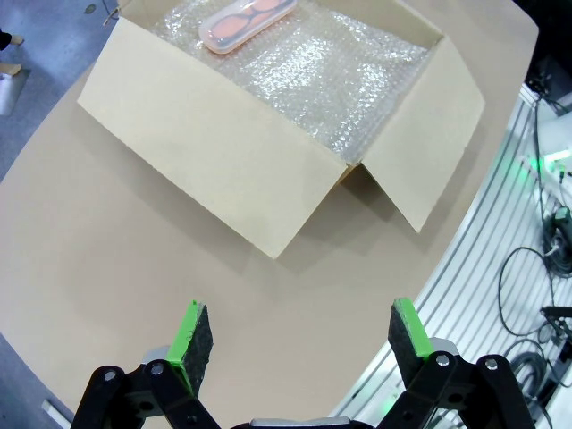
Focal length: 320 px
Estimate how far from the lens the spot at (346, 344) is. About 38.7 cm.
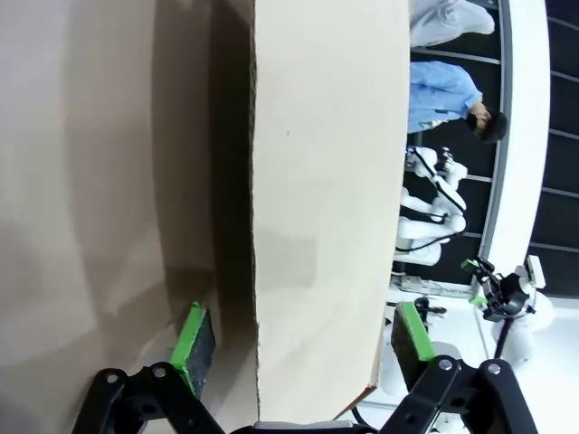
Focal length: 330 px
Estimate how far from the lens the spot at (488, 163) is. About 395.5 cm.
